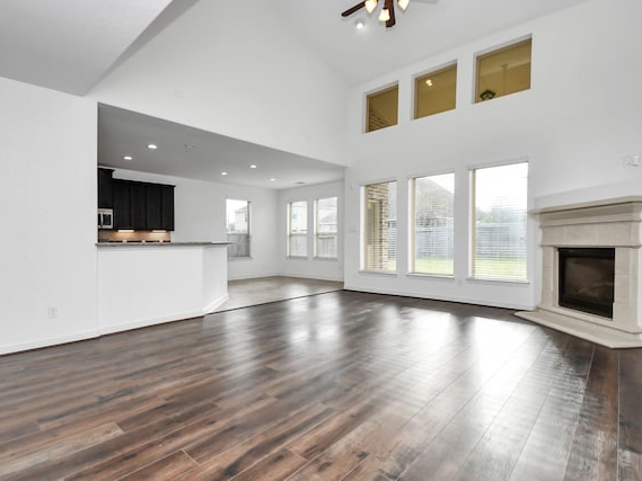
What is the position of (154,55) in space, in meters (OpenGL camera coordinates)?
(-2.08, 2.30, -4.17)

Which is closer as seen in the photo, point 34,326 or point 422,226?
point 34,326

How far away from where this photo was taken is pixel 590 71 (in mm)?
4623

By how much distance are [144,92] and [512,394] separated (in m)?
4.89

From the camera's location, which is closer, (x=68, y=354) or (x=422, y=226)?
(x=68, y=354)

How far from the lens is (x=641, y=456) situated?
1.70 meters

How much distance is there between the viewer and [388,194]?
6.98 meters

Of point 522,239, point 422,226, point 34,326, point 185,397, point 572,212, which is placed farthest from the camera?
point 422,226

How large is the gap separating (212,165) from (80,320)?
4118mm

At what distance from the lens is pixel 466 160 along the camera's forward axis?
5.81m

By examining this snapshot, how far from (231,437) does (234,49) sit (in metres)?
5.23

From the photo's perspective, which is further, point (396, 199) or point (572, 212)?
point (396, 199)

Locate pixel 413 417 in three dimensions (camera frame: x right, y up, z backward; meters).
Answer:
(0.57, -1.09, -2.07)

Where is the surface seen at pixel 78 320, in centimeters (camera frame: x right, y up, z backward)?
(-268, -89, -371)

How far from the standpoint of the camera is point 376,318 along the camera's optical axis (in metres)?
4.73

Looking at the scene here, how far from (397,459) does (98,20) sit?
3455 mm

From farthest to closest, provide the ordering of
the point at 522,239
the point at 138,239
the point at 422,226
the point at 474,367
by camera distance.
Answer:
1. the point at 138,239
2. the point at 422,226
3. the point at 522,239
4. the point at 474,367

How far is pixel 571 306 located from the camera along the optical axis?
4.46 metres

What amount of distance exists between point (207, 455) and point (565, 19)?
6.68 m

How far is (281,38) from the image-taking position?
5.86 meters

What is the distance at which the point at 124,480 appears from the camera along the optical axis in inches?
59.3

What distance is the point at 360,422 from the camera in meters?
2.01

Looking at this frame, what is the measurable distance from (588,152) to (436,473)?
4.91 metres
